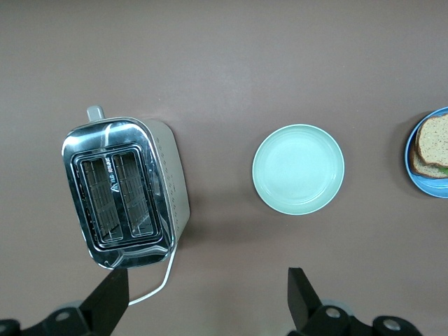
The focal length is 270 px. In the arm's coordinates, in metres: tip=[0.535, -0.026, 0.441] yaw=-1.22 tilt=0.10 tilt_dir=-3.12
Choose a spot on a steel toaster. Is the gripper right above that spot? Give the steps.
Steel toaster: pixel (126, 192)
Going straight down, the gripper lands at: (227, 163)
Offset right in the image ≈ -0.162 m
Offset up in the image ≈ -0.021 m
Image right, in the arm's axes = (cos(yaw), sin(yaw)) = (cos(-1.22), sin(-1.22)) = (0.344, -0.939)
Image up, in the arm's axes = (-sin(yaw), cos(yaw)) = (0.939, 0.344)
Move = offset right × image right + offset up × image up = -0.162 × (0.344, -0.939) + (-0.021) × (0.939, 0.344) = (-0.075, 0.145) m
Goal = tip + move = (0.535, -0.026) + (-0.075, 0.145) = (0.460, 0.119) m
Length of the move = √((-0.075)² + 0.145²) = 0.163 m
Lined up (within 0.02 m)? 0.163 ≥ 0.02, so no
